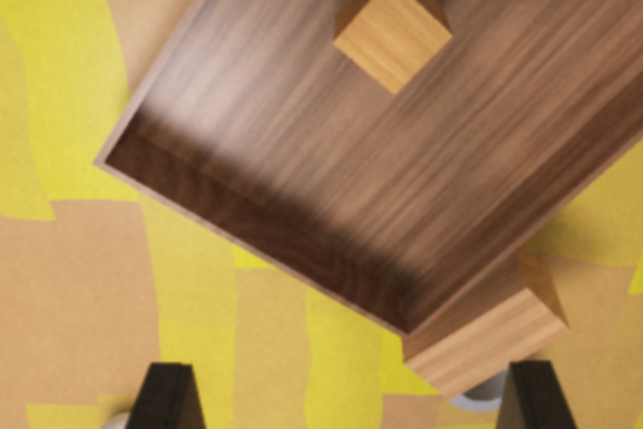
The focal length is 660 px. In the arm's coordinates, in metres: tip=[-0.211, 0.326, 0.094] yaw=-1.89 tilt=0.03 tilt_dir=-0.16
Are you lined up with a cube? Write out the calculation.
Cube: pixel (391, 25)
Spot straight below the gripper: (352, 39)
Error right in the image ≈ 0.014 m
Error up in the image ≈ 0.006 m
Image right, in the arm's axes = (cos(yaw), sin(yaw)) = (cos(-1.89), sin(-1.89)) = (-0.314, -0.949)
Image up, in the arm's axes = (-sin(yaw), cos(yaw)) = (0.949, -0.314)
Move = error right × image right + error up × image up = 0.014 × (-0.314, -0.949) + 0.006 × (0.949, -0.314) = (0.001, -0.015) m
Goal = tip + move = (-0.211, 0.326) + (0.001, -0.015) = (-0.210, 0.311) m
Distance to move = √(0.001² + (-0.015)²) = 0.015 m
Lined up (within 0.02 m)? 0.015 < 0.02, so yes
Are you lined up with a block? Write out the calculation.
Block: pixel (488, 326)
Spot straight below the gripper: (352, 39)
Error right in the image ≈ 0.066 m
Error up in the image ≈ -0.138 m
Image right, in the arm's axes = (cos(yaw), sin(yaw)) = (cos(-1.89), sin(-1.89)) = (-0.314, -0.949)
Image up, in the arm's axes = (-sin(yaw), cos(yaw)) = (0.949, -0.314)
Move = error right × image right + error up × image up = 0.066 × (-0.314, -0.949) + (-0.138) × (0.949, -0.314) = (-0.152, -0.019) m
Goal = tip + move = (-0.211, 0.326) + (-0.152, -0.019) = (-0.363, 0.307) m
Distance to move = √((-0.152)² + (-0.019)²) = 0.153 m
Lined up (within 0.02 m)? 0.153 ≥ 0.02, so no
